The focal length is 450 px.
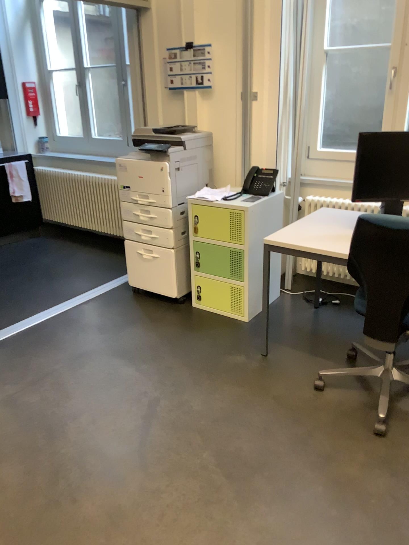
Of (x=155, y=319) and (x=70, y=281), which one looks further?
(x=70, y=281)

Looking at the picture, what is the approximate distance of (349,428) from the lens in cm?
209

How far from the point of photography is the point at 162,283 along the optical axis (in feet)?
11.1

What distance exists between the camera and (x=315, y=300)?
3.37m

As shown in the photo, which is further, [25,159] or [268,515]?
[25,159]

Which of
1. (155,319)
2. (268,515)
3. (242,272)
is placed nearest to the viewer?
(268,515)

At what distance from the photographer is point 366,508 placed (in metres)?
1.69

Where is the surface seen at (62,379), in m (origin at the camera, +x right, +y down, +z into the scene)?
(-0.79, 0.63, 2.51)

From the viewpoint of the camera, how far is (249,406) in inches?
88.8

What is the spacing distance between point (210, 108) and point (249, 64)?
44 cm

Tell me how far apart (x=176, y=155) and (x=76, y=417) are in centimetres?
177

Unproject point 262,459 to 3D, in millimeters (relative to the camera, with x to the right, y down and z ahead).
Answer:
(249, 823, 1923)

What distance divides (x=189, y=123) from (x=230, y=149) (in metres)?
0.45

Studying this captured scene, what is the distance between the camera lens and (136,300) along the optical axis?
346 centimetres

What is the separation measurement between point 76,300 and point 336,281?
2055mm

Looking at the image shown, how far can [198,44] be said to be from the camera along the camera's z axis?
3291 millimetres

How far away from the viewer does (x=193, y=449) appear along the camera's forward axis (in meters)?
2.00

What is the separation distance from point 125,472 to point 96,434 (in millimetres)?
291

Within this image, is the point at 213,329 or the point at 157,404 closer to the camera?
the point at 157,404

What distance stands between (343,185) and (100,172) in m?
2.47

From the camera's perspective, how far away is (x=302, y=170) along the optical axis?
362 cm

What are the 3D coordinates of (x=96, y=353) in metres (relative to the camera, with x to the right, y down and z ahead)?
(-0.66, 0.53, 2.77)

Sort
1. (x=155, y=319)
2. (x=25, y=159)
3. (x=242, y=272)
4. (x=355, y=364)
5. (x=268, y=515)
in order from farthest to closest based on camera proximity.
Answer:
(x=25, y=159), (x=155, y=319), (x=242, y=272), (x=355, y=364), (x=268, y=515)
